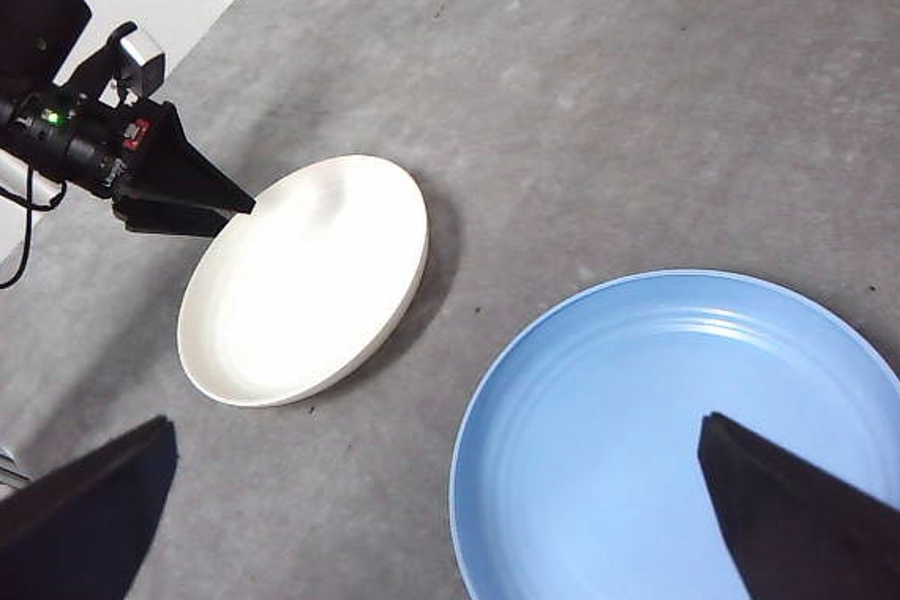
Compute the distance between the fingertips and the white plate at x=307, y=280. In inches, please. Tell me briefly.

Something like 15.6 inches.

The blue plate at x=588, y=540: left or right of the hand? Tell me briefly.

I'd say right.

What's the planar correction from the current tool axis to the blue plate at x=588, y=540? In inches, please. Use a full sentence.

The gripper should go 2.6 inches to the right and 6.3 inches down.

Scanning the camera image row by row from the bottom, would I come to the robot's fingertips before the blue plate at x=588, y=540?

No.

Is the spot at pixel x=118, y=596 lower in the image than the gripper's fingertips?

Yes.

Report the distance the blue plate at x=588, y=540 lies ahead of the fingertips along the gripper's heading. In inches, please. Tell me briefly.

5.9 inches in the pointing direction.

